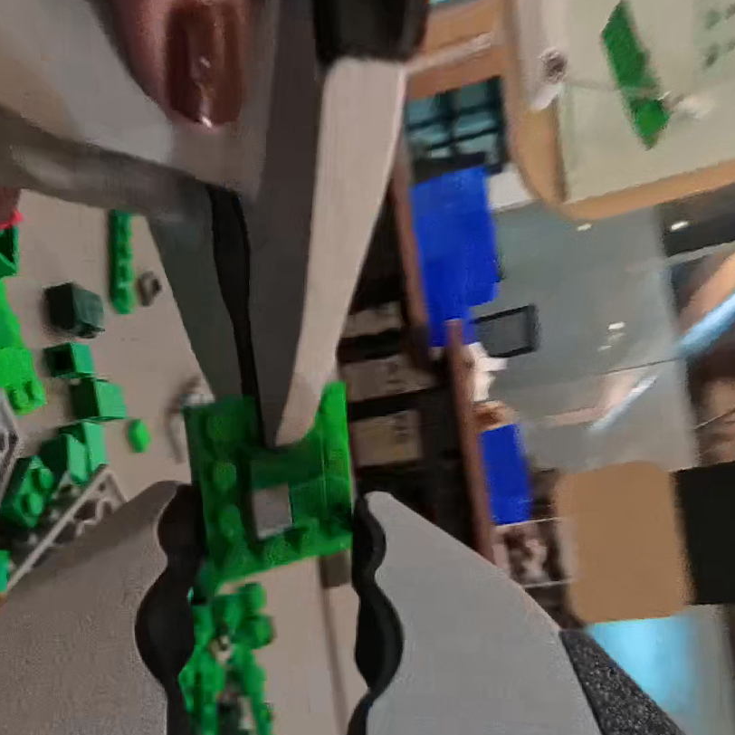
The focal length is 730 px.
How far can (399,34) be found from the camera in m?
0.110

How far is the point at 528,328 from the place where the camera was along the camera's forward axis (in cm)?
275.2

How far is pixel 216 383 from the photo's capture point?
5.44 inches

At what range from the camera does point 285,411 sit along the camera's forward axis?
0.120m

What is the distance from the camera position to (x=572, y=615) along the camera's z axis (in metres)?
1.686

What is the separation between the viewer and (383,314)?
321.5 centimetres

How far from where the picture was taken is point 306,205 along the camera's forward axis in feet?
0.360
